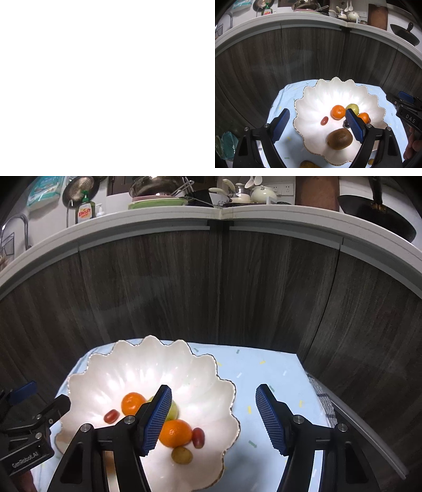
Tell me the distance from the viewpoint to the scalloped bowl at pixel (363, 90).
Answer: 270mm, roughly.
Give me the depth of the red grape tomato at pixel (324, 120).
Answer: Looks like 215mm.
How far is the tangerine at pixel (338, 111) from where the picture was taken?
Answer: Somewhere near 220mm.
